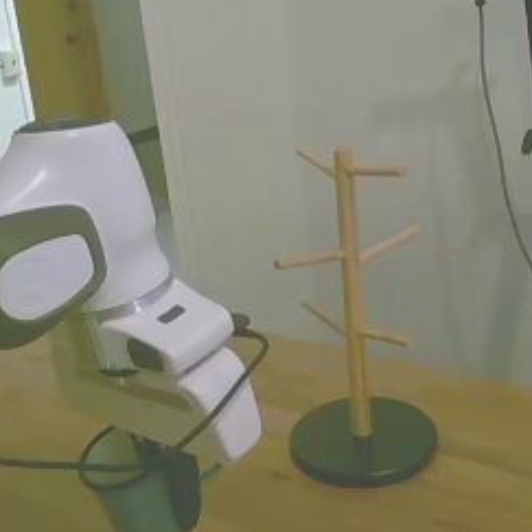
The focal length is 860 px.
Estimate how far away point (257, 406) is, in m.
0.604
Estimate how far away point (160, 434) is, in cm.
64.0
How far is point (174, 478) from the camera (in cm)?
66.7
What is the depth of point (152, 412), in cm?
63.7
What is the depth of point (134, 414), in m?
0.656
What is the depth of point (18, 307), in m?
0.524
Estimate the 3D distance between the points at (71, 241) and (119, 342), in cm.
9.3
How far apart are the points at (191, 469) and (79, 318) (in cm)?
16.5
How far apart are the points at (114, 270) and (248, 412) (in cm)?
13.6
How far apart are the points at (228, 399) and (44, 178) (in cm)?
19.4
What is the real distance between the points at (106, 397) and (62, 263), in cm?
17.9
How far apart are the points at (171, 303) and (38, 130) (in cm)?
15.4
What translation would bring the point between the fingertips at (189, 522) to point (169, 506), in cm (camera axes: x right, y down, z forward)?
-1.5, -1.6, -1.0
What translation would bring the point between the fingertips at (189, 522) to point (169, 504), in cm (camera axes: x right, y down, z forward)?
-1.5, -1.8, -1.1
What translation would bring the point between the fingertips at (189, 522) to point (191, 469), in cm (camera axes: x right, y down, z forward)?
0.3, -5.1, -2.5
